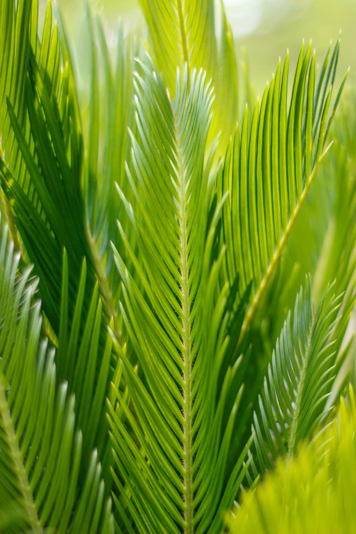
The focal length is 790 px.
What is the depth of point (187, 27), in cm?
73.2
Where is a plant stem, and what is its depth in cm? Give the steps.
Location: (276, 258)
Opposite edges: (232, 358), (330, 145)
Size in the image = sqrt((330 - 232)^2 + (358 - 145)^2) = 234 px
Actual size ≈ 21.0 cm
Distance = focal length * actual size / size in the image = 790 * 21.0 / 234 = 70.9 cm
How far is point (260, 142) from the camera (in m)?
0.683
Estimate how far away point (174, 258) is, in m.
0.626
